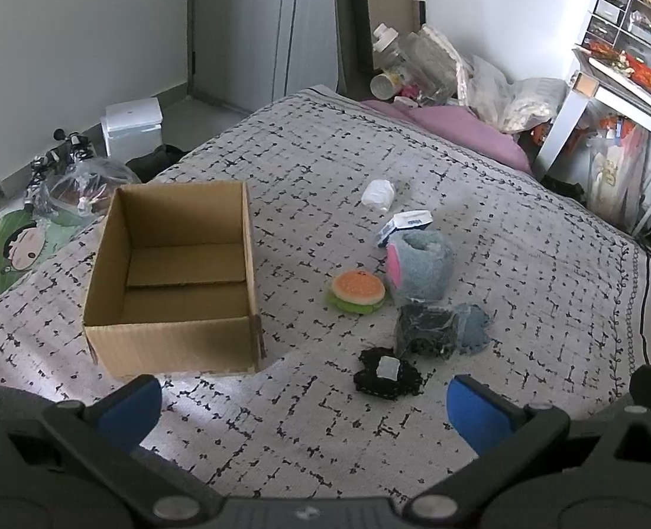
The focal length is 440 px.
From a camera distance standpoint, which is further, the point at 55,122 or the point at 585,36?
the point at 55,122

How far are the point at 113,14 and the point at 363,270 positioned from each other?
1.333m

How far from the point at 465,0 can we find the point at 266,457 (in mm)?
1179

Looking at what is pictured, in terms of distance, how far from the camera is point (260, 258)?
52.9 centimetres

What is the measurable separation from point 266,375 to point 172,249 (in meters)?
0.201

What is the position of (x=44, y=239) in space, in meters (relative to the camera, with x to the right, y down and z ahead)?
(-0.792, -0.074, 1.064)

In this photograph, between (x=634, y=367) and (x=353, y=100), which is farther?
(x=353, y=100)

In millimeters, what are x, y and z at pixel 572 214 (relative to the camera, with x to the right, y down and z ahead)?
(419, -86, 661)

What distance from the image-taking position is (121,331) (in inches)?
12.88

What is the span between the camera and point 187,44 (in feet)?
5.192

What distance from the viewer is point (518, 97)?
0.849 m

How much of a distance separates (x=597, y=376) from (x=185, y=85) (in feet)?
5.850

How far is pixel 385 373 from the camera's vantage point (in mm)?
408

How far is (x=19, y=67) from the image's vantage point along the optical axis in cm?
100.7

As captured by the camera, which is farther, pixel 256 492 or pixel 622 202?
pixel 622 202

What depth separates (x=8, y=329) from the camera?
1.289ft

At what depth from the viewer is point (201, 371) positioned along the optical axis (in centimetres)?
41.4

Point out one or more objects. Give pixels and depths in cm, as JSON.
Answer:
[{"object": "crumpled white wad", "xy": [379, 194], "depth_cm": 60.4}, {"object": "bed", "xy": [518, 234], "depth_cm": 61.1}, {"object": "little burger plush", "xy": [358, 290], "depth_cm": 47.4}, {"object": "cardboard box", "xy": [175, 347], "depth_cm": 35.4}, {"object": "small white-and-blue carton", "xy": [405, 225], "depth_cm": 51.3}]
